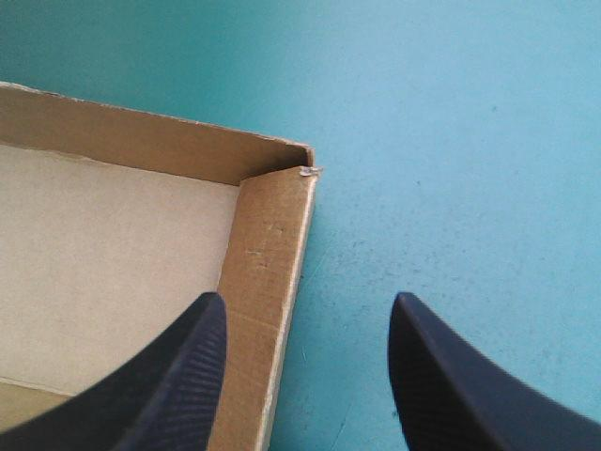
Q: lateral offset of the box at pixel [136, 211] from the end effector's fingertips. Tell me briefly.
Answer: Laterally, the box at pixel [136, 211] lies away from the gripper tips by 0.130 m left.
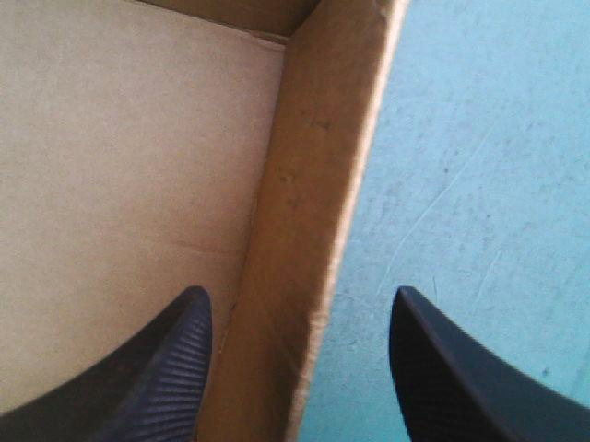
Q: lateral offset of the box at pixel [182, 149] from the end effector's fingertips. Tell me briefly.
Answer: Laterally, the box at pixel [182, 149] lies away from the gripper tips by 0.048 m left.
